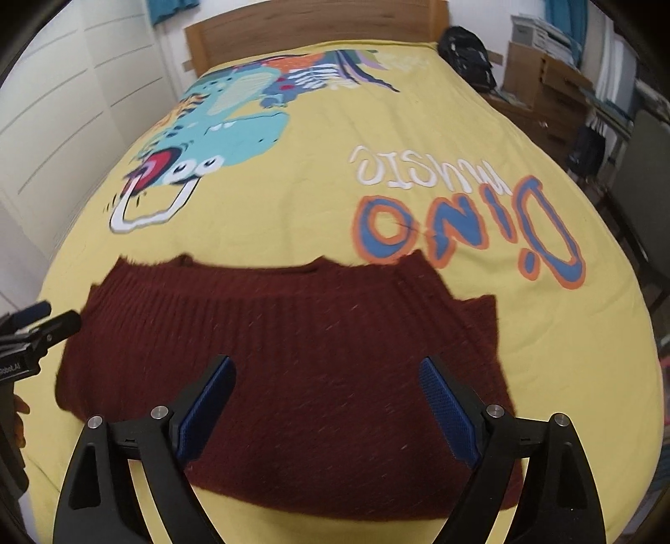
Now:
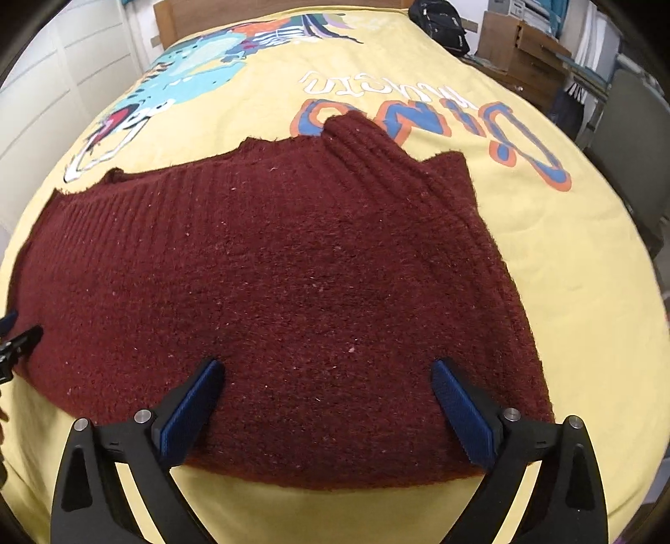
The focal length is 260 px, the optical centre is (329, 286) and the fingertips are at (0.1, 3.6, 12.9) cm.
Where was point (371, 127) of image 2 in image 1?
[431, 273]
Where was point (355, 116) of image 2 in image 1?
[419, 259]
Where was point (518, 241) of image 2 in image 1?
[524, 357]
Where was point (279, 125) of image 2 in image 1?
[341, 227]
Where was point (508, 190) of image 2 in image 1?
[526, 305]
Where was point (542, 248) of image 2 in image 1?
[542, 359]
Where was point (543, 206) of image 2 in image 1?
[553, 315]
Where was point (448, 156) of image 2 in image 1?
[484, 302]
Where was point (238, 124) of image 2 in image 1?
[301, 217]
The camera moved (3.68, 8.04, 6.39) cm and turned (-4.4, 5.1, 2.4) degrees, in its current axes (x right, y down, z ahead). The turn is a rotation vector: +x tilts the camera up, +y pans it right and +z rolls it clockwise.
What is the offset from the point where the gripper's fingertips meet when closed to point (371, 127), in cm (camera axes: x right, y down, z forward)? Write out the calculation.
Match in image 1: (431, 273)
Lens distortion: too large to triangulate
Depth: about 15.9 cm
Right of the camera: about 3.0 cm
Down from the camera: about -11.5 cm
Offset = (right, down, depth) - fingertips = (3.0, -11.5, 15.9) - (0.1, 3.6, 12.9) = (2.9, -15.1, 3.0) cm
Between the fingers? no
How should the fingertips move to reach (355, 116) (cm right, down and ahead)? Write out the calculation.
Match in image 1: (419, 259)
Lens distortion: too large to triangulate
Depth: about 16.6 cm
Right of the camera: about 1.9 cm
Down from the camera: about -13.0 cm
Offset = (right, down, depth) - fingertips = (1.9, -13.0, 16.6) - (0.1, 3.6, 12.9) = (1.8, -16.6, 3.7) cm
Between the fingers? no
